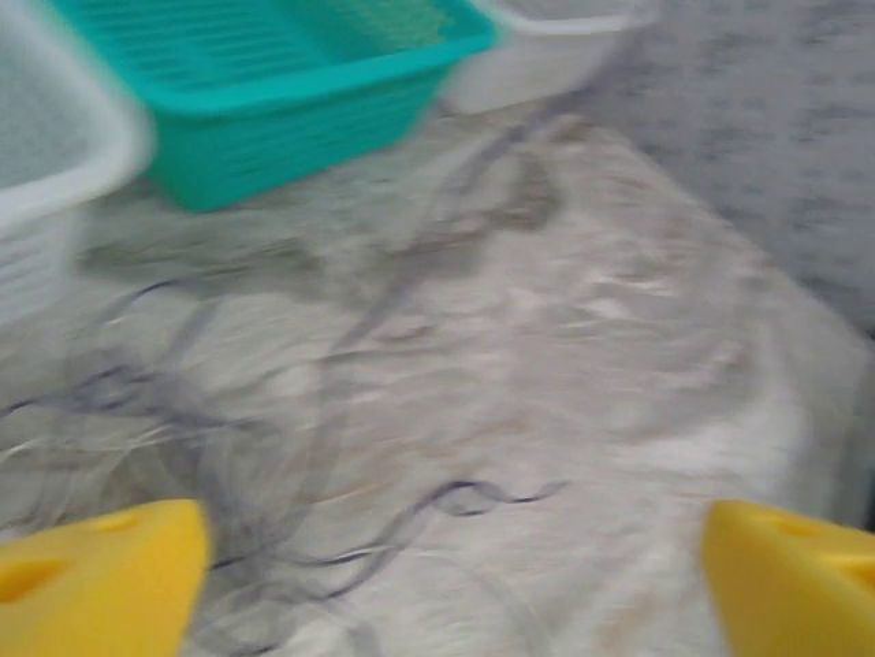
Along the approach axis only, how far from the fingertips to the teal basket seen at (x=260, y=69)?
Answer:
39.3 centimeters.
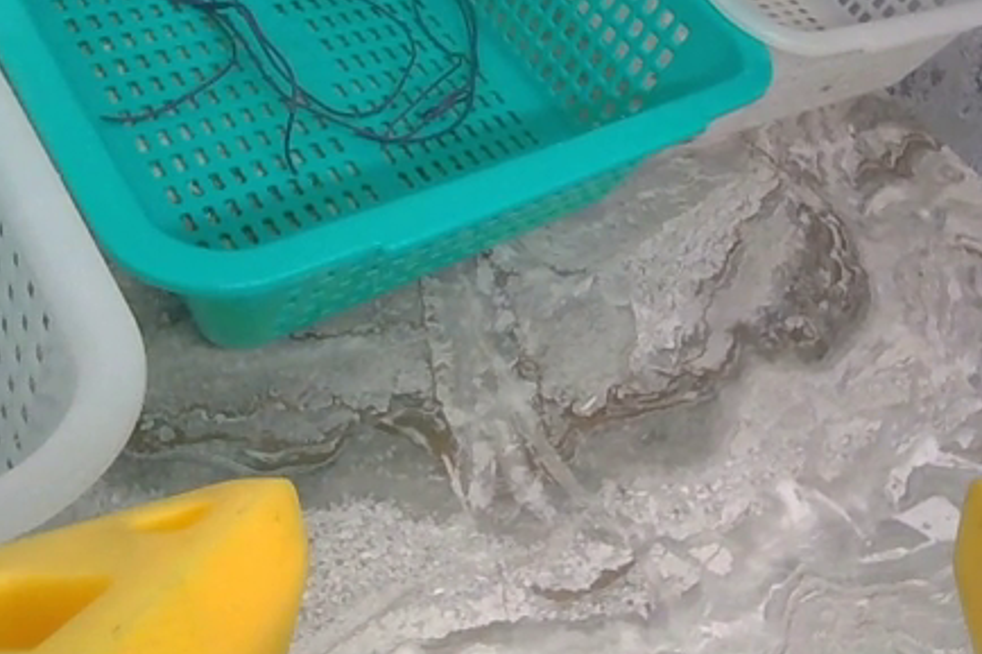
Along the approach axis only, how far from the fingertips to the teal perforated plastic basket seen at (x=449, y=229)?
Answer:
16.1 centimeters.
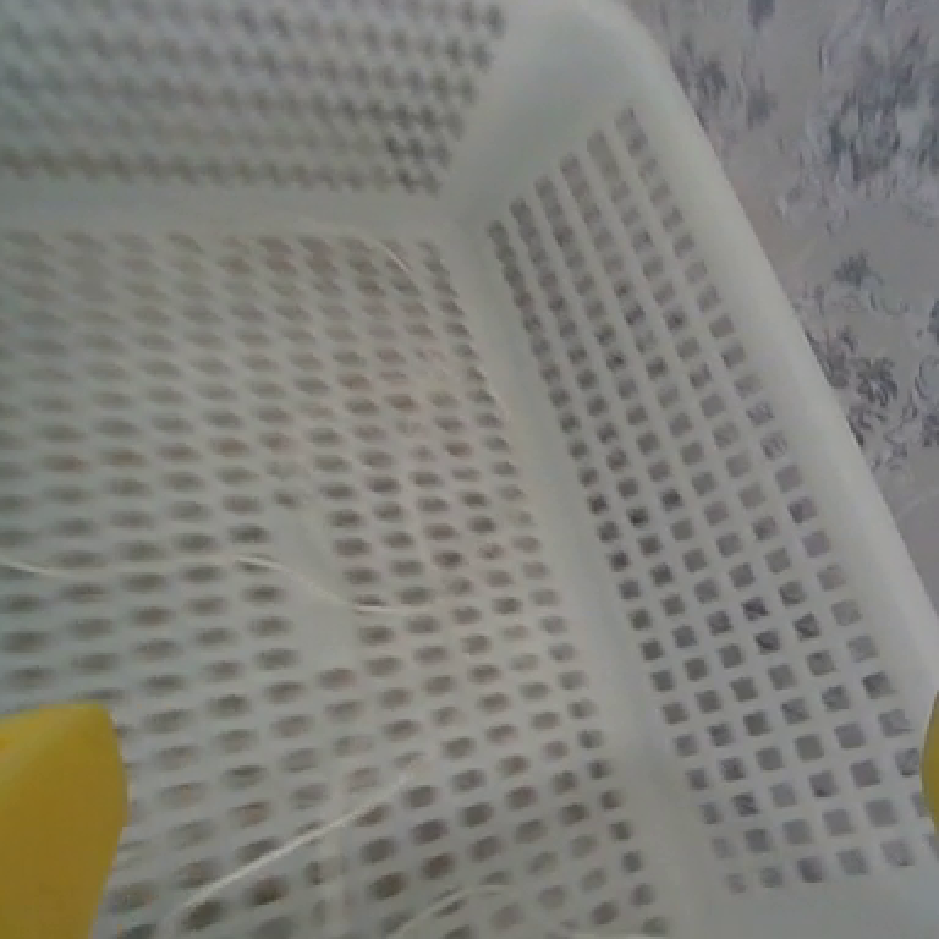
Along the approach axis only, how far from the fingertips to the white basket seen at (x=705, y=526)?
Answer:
18.6 centimeters.
